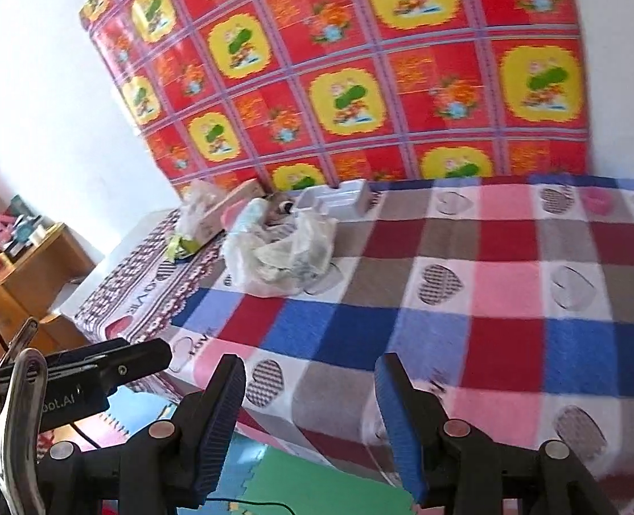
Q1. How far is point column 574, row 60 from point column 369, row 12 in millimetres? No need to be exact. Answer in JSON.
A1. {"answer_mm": 280}

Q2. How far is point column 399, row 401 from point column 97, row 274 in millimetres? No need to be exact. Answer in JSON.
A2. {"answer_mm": 892}

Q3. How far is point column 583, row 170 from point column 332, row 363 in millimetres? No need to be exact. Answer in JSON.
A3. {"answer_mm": 448}

